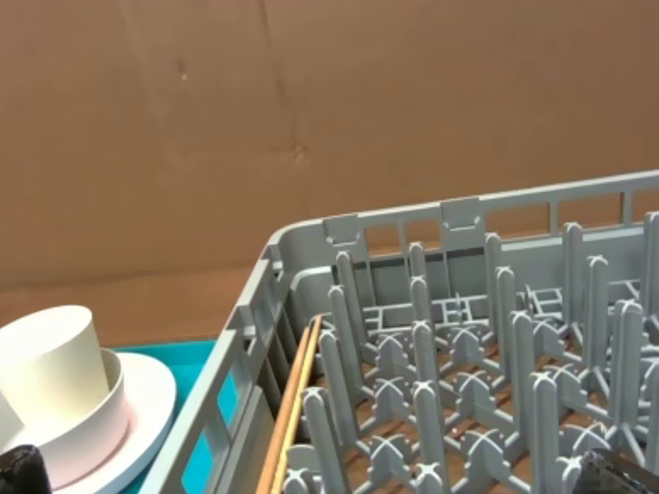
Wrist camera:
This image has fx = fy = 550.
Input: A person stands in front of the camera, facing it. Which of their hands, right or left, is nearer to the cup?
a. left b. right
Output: b
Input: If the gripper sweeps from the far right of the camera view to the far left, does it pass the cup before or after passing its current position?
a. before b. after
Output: b
